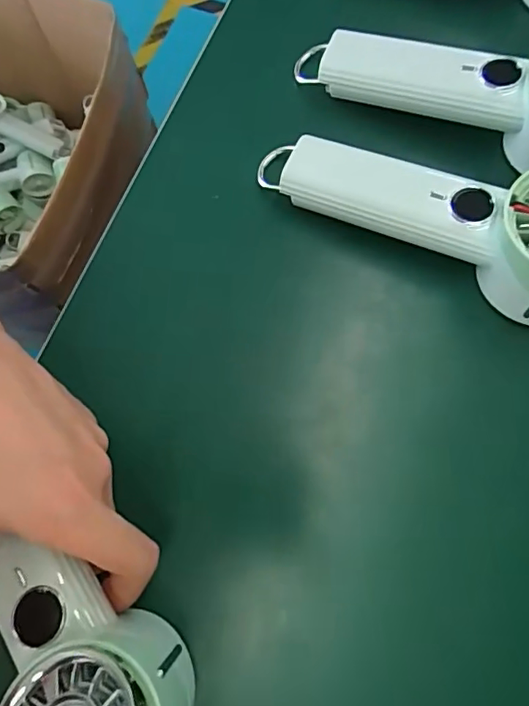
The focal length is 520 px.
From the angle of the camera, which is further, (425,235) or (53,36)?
(53,36)

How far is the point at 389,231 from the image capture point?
11.17 inches

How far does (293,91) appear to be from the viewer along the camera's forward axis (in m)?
0.333

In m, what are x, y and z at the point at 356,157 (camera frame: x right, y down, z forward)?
(0.052, -0.111, 0.286)

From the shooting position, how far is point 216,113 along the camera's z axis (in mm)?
333

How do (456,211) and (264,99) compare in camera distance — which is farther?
(264,99)

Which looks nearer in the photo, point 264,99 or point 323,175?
point 323,175

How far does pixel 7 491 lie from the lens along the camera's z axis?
201 millimetres

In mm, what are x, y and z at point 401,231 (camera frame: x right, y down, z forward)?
(73, -67, 280)

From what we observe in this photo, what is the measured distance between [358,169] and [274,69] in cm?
11.2

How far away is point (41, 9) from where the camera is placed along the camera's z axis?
0.802 metres

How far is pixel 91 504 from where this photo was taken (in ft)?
0.708

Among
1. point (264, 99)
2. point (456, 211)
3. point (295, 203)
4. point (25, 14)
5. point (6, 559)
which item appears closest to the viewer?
point (6, 559)

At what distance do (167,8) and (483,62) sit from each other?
1.288 m

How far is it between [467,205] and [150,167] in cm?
19.0

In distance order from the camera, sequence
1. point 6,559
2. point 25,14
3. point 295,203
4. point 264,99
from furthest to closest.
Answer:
point 25,14
point 264,99
point 295,203
point 6,559

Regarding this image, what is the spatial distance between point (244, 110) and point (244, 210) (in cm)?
7.9

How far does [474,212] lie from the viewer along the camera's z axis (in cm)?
26.0

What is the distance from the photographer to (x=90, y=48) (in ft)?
2.771

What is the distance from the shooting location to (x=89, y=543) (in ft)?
0.710

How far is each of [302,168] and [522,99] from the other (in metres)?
0.120

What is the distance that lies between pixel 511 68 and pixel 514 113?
2.5 centimetres

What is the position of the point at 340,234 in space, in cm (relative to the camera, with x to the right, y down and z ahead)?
(4.5, -7.1, 30.5)
